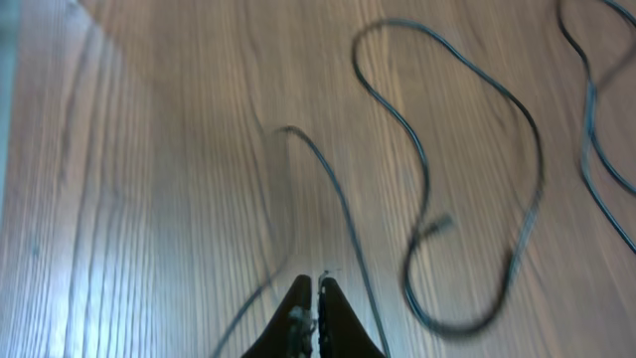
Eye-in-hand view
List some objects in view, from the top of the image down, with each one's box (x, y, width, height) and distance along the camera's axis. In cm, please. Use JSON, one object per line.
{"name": "black cable", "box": [556, 0, 80, 254], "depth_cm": 39.5}
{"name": "black cable", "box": [352, 18, 193, 320], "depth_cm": 32.9}

